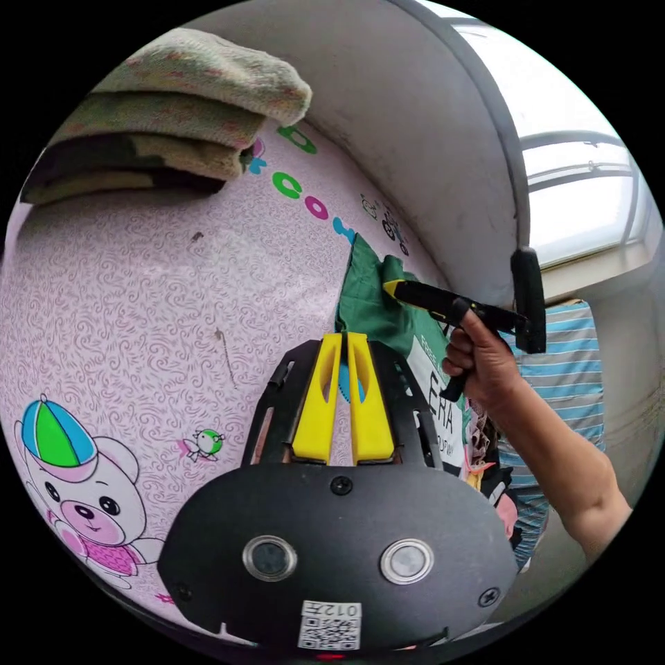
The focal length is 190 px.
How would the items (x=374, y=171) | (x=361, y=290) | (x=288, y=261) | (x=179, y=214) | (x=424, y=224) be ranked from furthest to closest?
(x=424, y=224), (x=374, y=171), (x=361, y=290), (x=288, y=261), (x=179, y=214)

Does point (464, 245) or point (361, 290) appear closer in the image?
point (361, 290)

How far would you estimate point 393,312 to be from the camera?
1.085ft

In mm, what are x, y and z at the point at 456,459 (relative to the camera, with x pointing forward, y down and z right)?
(522, 415, 418)

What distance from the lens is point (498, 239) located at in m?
0.645

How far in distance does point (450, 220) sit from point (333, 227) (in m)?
0.664

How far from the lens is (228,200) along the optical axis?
156 millimetres

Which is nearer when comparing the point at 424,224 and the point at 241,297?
the point at 241,297

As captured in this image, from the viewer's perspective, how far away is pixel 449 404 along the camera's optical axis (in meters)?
0.519

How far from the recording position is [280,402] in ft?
0.256

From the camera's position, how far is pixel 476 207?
21.10 inches

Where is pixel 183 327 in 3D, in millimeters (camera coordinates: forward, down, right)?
(115, -8, -109)

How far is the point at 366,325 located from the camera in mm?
280

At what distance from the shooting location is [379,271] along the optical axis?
1.123 ft

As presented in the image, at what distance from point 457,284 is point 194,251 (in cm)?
127.2

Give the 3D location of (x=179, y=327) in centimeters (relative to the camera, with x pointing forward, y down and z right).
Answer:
(11.3, -0.9, -11.1)

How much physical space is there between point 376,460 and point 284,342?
13.8 centimetres

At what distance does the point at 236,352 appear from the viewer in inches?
5.63

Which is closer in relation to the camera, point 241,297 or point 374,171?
point 241,297

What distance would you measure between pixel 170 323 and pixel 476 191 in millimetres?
897

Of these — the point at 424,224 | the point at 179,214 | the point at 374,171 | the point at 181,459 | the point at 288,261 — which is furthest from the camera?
the point at 424,224

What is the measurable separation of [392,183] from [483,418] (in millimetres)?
1152

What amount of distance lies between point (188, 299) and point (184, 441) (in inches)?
4.01
